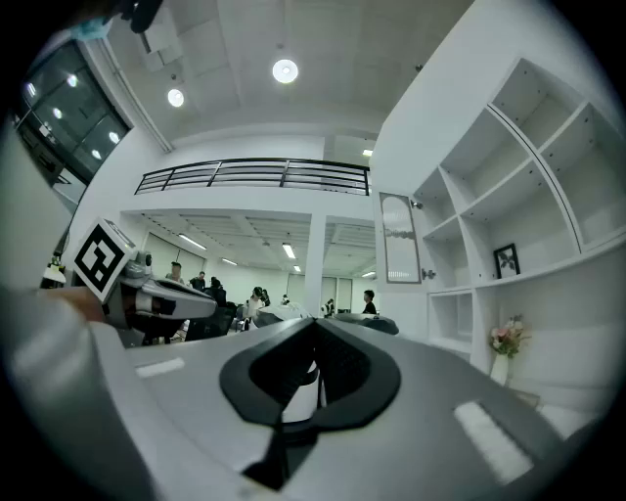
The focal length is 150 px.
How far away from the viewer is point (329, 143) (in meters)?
3.285

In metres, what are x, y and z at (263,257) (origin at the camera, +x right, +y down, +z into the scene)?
(-1.754, 0.353, 4.923)

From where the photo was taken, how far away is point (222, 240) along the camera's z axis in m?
3.932

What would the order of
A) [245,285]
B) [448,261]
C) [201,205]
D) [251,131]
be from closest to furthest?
[448,261] → [201,205] → [251,131] → [245,285]

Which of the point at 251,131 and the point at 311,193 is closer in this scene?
the point at 311,193

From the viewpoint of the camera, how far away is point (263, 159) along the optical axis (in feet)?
8.634

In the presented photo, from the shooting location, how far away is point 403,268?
698 mm

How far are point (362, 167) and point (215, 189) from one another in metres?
2.768

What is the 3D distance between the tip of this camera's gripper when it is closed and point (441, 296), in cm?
89.8

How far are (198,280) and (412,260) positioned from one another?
5589mm

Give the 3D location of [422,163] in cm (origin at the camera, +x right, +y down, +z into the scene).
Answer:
(94.1, -73.2, 101.5)

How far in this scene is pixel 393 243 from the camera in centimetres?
74.4

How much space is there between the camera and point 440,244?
0.742 metres

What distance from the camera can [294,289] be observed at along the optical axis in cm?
571.6

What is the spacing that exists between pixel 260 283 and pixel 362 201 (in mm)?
5216

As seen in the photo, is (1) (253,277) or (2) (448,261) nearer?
(2) (448,261)

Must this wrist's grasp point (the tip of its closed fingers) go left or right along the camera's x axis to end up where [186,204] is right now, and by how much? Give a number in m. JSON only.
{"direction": "left", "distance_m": 2.350}

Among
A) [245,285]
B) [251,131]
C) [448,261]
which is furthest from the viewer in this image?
[245,285]

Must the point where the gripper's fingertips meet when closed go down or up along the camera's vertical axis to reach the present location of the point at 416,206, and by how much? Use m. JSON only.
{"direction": "up", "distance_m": 0.315}

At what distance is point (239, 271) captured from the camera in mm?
5880

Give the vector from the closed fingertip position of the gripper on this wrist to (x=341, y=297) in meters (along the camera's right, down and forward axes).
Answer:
(1.200, 2.136, 6.039)

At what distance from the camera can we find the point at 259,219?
9.400 feet

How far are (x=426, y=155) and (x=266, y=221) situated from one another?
9.067ft

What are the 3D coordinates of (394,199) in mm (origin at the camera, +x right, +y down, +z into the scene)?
(505, -306, 836)

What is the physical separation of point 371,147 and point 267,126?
2.647 m

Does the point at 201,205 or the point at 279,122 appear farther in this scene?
the point at 279,122

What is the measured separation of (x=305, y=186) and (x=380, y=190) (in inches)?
74.88
